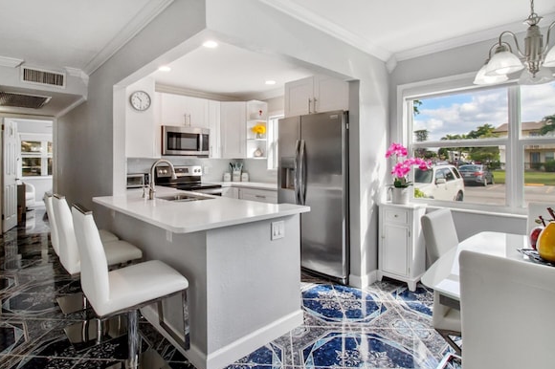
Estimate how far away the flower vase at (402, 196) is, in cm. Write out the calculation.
Edges: (391, 195), (410, 195)
True span ≈ 19.4 cm
Span in the image = 410 - 391 = 19 px
Focal length ≈ 330 px
Depth = focal length · true span / span in the image = 330 · 19.4 / 19 = 336.9 cm
